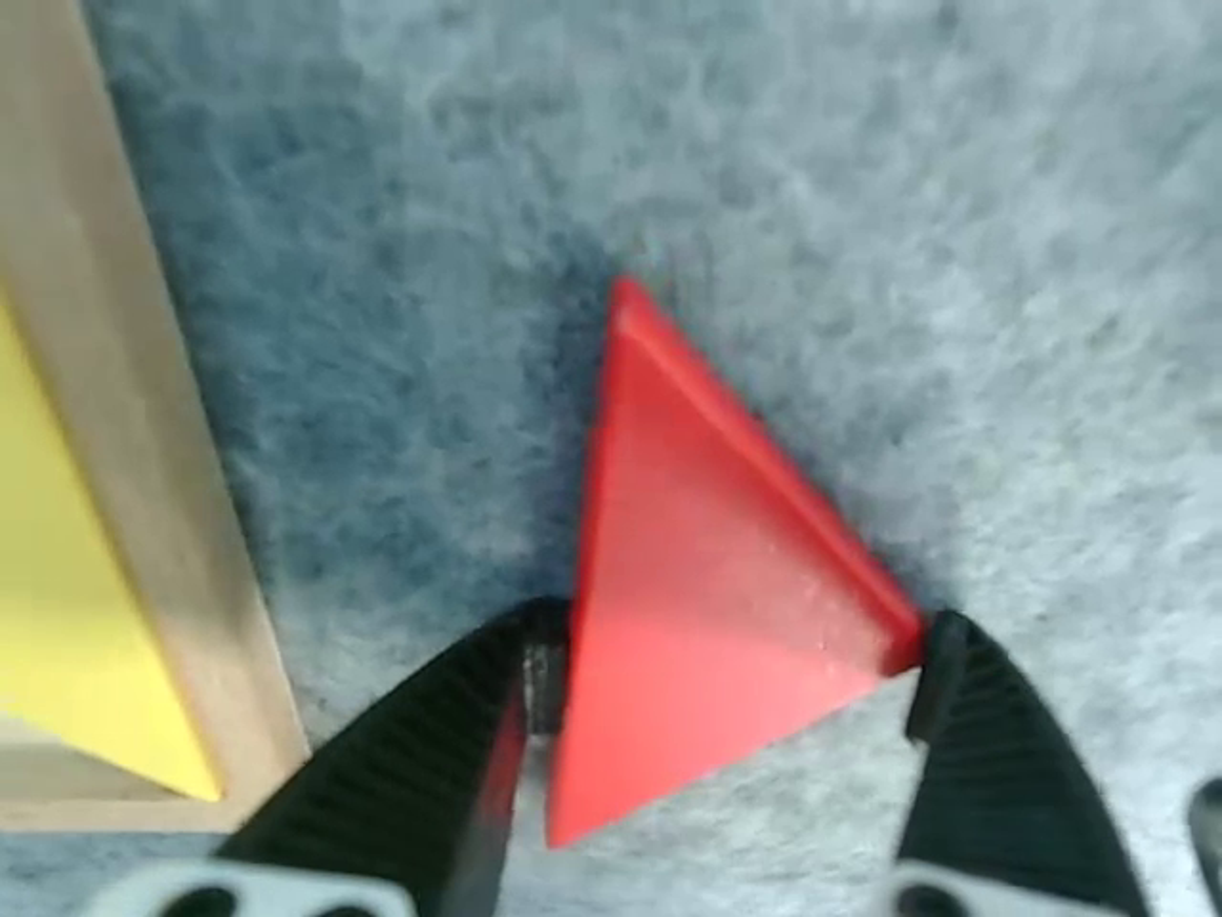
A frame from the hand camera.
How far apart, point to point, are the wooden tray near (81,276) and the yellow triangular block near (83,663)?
about 5 cm
